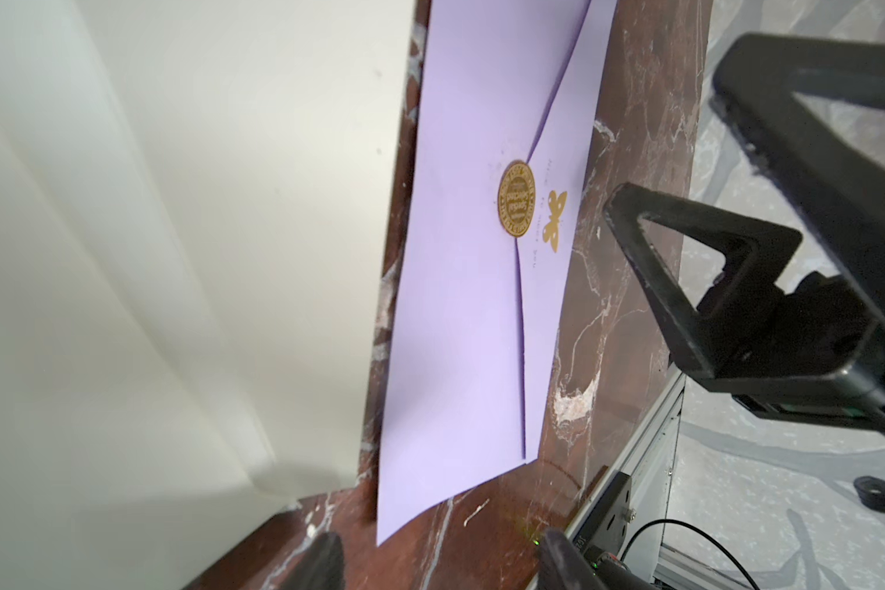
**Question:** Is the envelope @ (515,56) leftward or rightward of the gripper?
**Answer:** right

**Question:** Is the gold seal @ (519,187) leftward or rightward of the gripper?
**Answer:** right

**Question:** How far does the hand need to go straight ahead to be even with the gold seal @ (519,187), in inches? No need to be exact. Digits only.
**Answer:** 4

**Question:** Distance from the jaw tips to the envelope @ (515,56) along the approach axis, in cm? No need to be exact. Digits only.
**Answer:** 10

